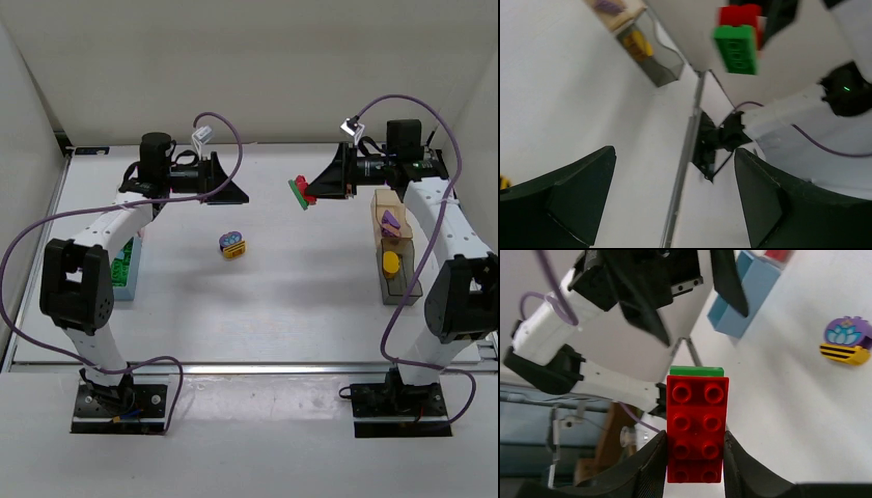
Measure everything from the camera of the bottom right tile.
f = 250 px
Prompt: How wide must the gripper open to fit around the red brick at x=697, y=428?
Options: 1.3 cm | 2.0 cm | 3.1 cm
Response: 3.1 cm

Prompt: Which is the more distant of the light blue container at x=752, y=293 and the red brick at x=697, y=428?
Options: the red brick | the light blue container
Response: the light blue container

